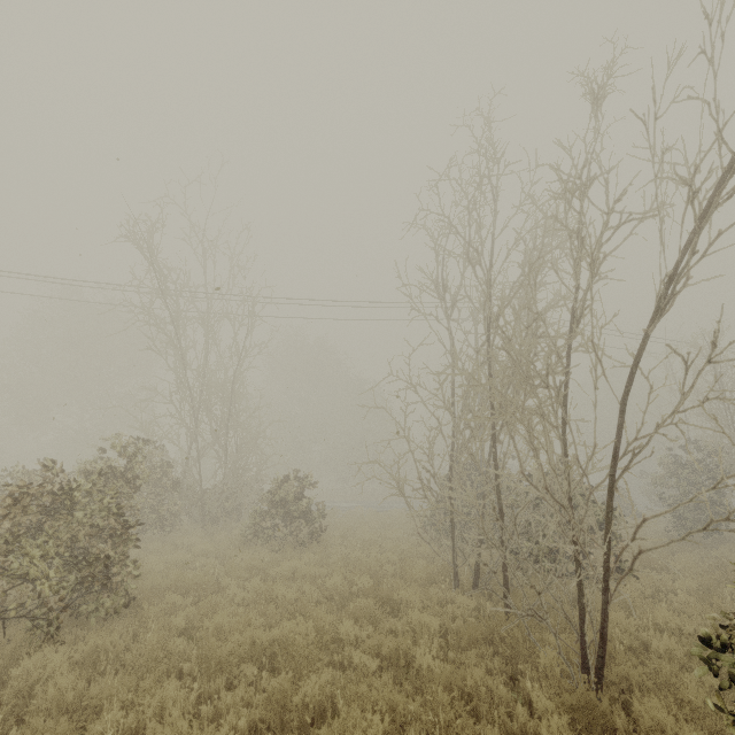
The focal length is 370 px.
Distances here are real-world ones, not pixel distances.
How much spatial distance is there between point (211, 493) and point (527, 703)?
1597 centimetres

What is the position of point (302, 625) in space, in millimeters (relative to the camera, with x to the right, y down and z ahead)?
(-1121, 4456, 6352)

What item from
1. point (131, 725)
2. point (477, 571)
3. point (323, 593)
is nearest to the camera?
point (131, 725)

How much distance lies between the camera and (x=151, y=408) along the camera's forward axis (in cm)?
3384

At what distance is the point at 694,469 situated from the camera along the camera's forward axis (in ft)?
50.0

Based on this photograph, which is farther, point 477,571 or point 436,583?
point 436,583

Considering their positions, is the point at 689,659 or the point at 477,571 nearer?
the point at 689,659

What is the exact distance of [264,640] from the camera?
564cm

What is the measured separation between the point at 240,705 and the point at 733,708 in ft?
19.8

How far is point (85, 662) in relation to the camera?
5.20 m

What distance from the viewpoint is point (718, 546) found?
1460 cm

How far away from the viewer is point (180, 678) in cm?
552

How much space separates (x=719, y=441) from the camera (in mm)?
16188

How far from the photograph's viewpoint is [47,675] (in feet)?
15.5

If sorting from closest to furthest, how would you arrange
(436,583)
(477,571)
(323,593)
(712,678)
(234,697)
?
(234,697)
(712,678)
(323,593)
(477,571)
(436,583)

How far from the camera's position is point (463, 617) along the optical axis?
751cm

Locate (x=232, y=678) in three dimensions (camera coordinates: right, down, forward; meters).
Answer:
(-1.89, 4.36, 5.16)

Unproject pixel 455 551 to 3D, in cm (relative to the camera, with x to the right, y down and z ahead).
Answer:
(220, 461, 919)

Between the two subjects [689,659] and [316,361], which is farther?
[316,361]
